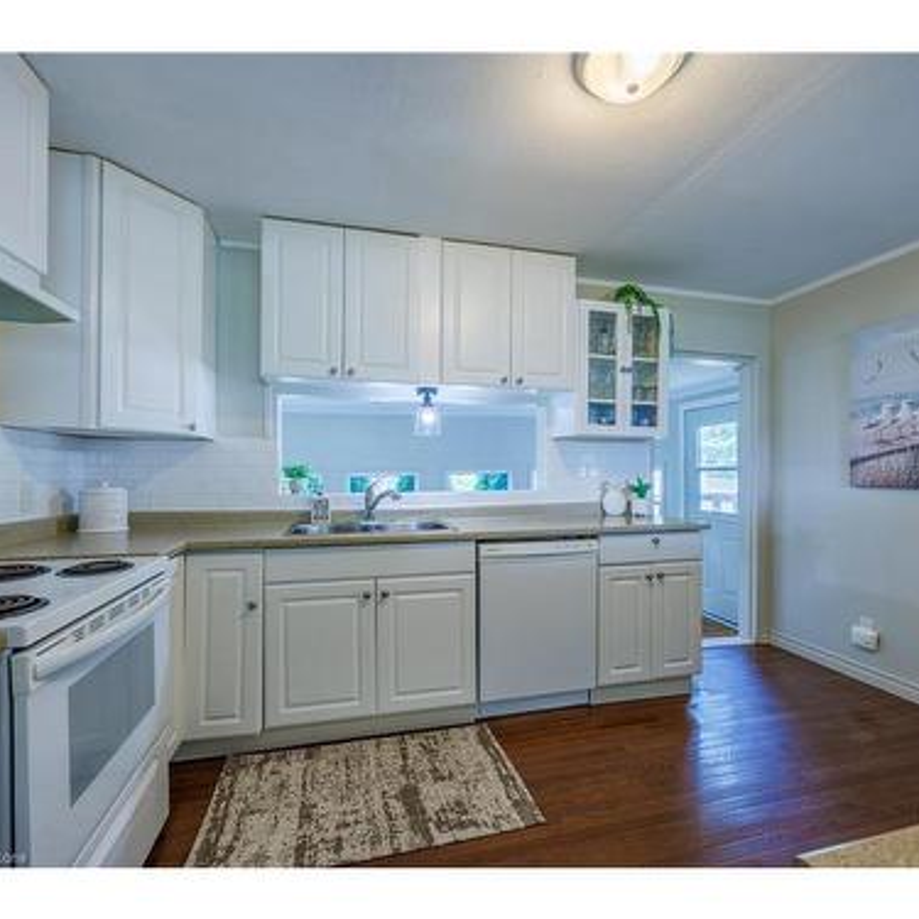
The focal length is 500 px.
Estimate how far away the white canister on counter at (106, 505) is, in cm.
215.8
